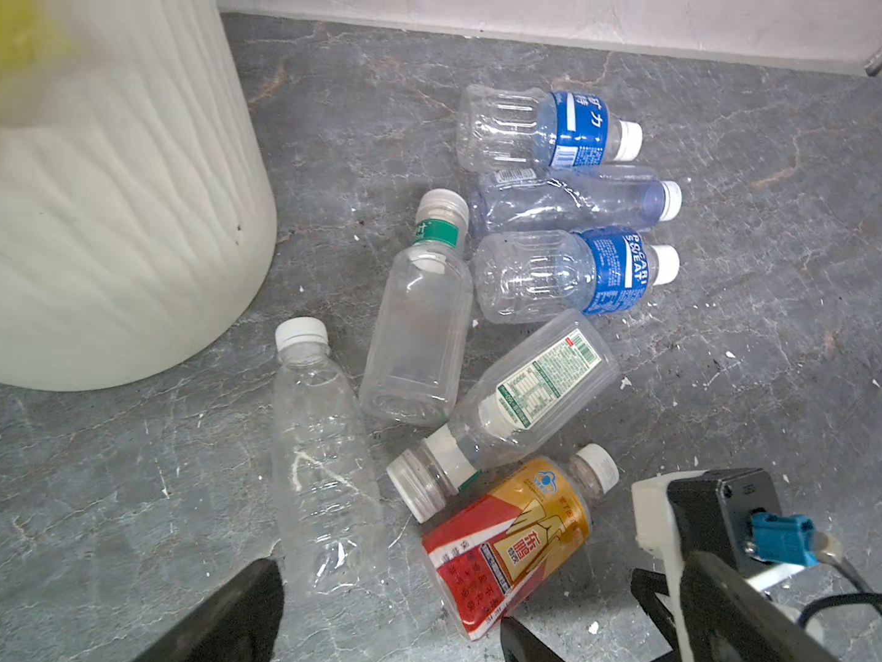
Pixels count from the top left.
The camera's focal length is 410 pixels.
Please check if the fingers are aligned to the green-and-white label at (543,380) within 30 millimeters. no
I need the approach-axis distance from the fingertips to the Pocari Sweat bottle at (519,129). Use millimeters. 306 millimeters
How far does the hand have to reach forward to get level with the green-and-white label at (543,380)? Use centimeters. 16.6 centimeters
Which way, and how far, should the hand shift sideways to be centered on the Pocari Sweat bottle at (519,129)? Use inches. right: 1.3 inches
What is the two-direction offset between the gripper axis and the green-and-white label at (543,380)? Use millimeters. right: 41 millimeters / down: 46 millimeters
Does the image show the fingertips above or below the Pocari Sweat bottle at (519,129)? below
